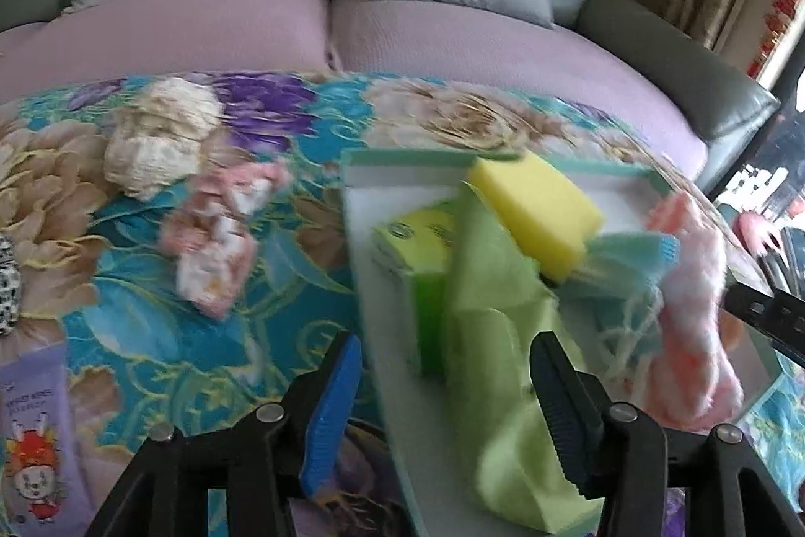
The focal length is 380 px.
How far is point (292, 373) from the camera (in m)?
0.161
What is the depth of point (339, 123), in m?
0.295
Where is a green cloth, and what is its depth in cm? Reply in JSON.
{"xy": [505, 387], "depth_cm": 13.7}
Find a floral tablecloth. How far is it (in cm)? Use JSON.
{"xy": [152, 343], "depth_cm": 14.3}
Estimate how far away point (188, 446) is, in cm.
6.2
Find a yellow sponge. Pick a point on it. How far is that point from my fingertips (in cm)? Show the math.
Where the fingertips would meet: pixel (441, 342), depth ≈ 13.1 cm
Yellow sponge: pixel (534, 210), depth ≈ 19.3 cm
Forward = object depth - fingertip depth = 19.3 - 13.1 = 6.2 cm
Right of the fingertips ≈ 4.8 cm
Down from the fingertips ≈ -5.2 cm
Distance = √(forward² + right² + down²) = √(6.2² + 4.8² + (-5.2)²) = 9.4 cm
